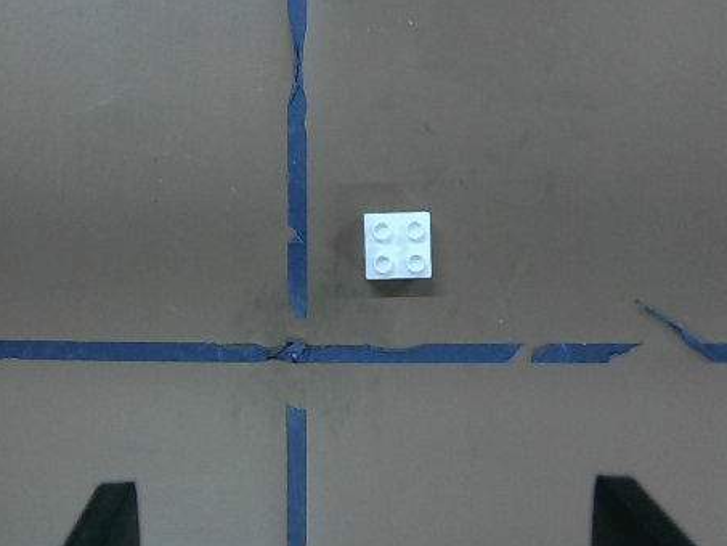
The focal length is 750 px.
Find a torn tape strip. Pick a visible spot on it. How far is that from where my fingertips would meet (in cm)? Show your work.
Where the fingertips would meet: at (361, 497), depth ≈ 16.0 cm
Torn tape strip: at (557, 352), depth ≈ 37.7 cm
Forward = object depth - fingertip depth = 37.7 - 16.0 = 21.7 cm
Right of the fingertips ≈ 11.5 cm
Down from the fingertips ≈ 0.5 cm
Distance = √(forward² + right² + down²) = √(21.7² + 11.5² + 0.5²) = 24.6 cm
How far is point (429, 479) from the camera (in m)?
0.382
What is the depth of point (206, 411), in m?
0.385
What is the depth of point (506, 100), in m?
0.373
